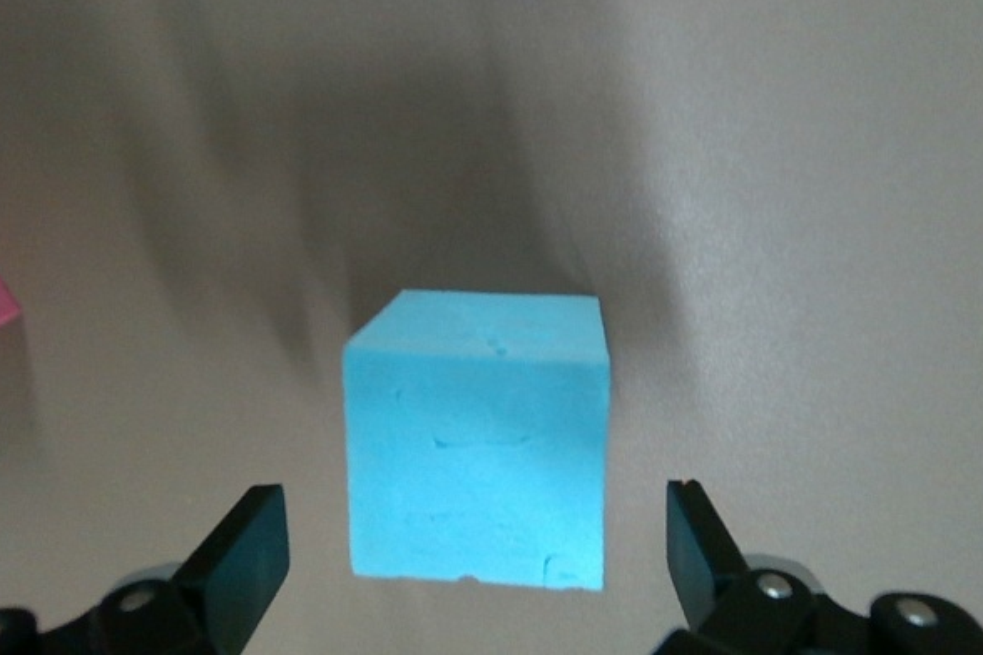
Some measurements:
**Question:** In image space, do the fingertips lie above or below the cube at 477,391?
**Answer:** below

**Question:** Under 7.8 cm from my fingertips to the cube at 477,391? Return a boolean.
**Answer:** true

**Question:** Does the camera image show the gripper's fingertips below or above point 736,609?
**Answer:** above

